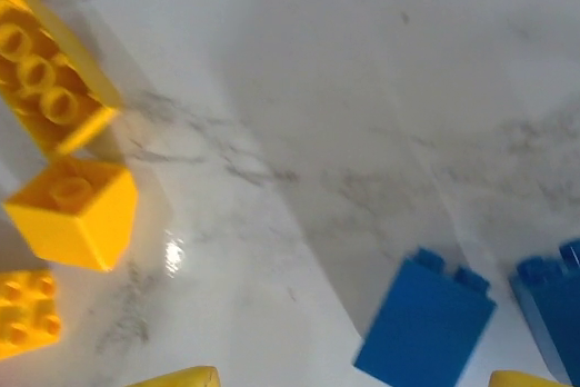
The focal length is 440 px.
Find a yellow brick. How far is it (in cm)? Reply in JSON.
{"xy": [75, 211], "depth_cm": 15.4}
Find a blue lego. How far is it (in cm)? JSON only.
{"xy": [430, 323], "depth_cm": 13.4}
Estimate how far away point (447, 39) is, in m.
0.165
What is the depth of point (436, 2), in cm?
16.6
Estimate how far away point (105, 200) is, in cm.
16.3
